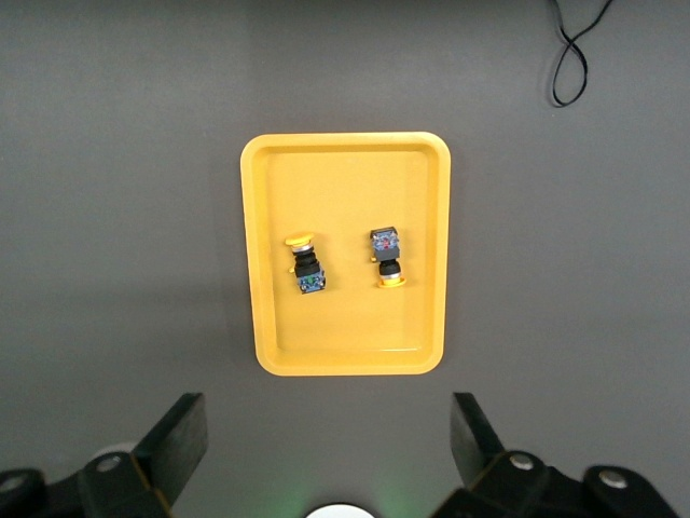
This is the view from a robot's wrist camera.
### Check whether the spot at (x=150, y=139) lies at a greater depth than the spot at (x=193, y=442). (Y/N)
Y

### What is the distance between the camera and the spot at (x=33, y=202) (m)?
0.574 m from the camera.

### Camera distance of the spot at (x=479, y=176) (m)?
0.555 m.

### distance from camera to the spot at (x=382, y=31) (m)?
Close to 0.514 m.

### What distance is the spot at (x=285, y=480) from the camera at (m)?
Approximately 0.680 m.

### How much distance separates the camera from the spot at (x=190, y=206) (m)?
Estimated at 0.572 m.

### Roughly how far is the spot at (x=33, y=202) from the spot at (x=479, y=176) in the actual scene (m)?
About 0.612 m.

